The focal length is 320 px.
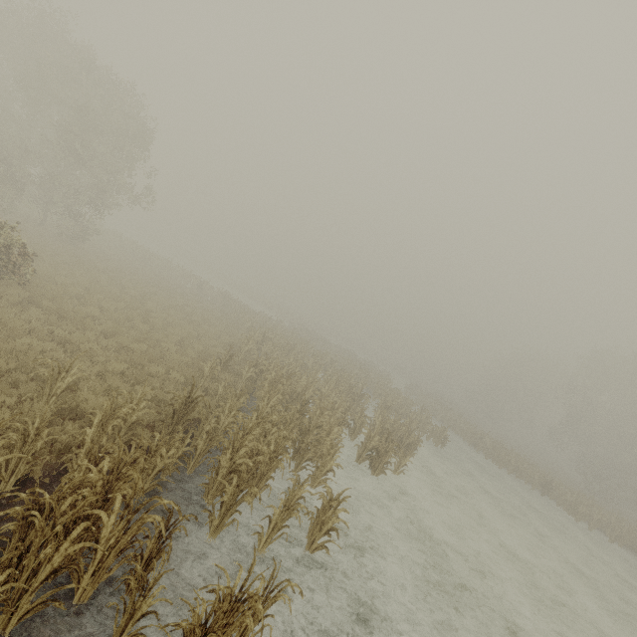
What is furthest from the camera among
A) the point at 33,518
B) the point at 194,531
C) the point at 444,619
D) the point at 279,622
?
the point at 444,619

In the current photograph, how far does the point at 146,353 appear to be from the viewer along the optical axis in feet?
40.0

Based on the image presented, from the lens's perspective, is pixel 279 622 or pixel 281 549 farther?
pixel 281 549

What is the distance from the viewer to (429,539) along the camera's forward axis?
10.9 meters

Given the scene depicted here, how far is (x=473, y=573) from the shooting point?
10352 mm

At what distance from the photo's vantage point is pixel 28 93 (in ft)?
66.4

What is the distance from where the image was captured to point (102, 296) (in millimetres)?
15852

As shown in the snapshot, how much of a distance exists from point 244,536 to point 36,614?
3.58m

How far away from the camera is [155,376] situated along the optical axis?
425 inches

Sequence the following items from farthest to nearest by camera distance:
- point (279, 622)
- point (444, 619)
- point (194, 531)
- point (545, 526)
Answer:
1. point (545, 526)
2. point (444, 619)
3. point (194, 531)
4. point (279, 622)

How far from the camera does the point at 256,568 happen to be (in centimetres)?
627

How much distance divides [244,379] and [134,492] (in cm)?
957

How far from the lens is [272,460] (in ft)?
25.3

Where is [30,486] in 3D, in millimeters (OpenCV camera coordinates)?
(-4887, 2845, 5402)

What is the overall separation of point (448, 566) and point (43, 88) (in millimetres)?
33137

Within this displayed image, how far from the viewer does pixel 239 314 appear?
97.7 ft

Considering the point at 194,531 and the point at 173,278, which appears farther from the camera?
the point at 173,278

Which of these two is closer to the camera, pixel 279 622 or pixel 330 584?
pixel 279 622

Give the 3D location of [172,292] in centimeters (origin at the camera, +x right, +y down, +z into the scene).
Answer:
(-1158, -209, 2530)

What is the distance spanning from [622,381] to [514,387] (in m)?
15.8

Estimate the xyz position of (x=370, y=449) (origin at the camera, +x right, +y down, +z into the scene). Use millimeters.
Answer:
(2175, 5448, 13258)
